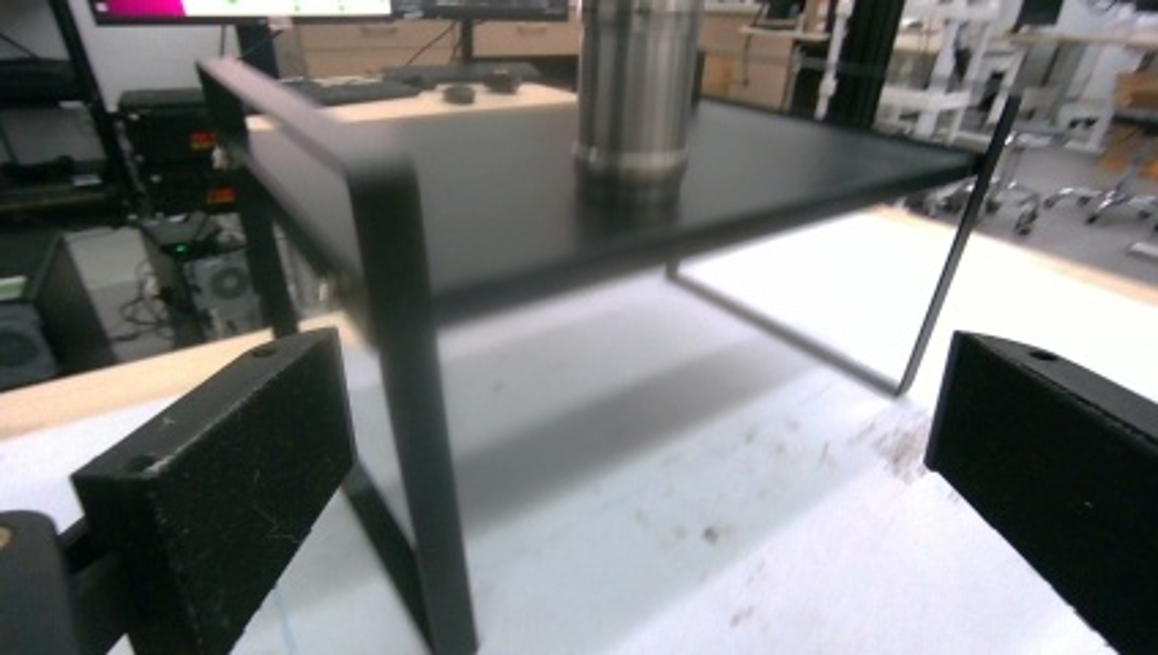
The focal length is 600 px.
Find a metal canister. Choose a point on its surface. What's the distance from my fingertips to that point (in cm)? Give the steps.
Where the fingertips would meet: at (630, 367), depth ≈ 11.4 cm
Metal canister: at (640, 34), depth ≈ 17.9 cm
Forward = object depth − fingertip depth = 17.9 − 11.4 = 6.5 cm
Right of the fingertips ≈ 0.9 cm
Down from the fingertips ≈ -9.7 cm
Distance = √(forward² + right² + down²) = √(6.5² + 0.9² + (-9.7)²) = 11.7 cm
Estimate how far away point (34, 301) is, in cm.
108.1
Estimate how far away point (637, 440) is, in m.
0.326
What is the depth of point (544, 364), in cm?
38.6
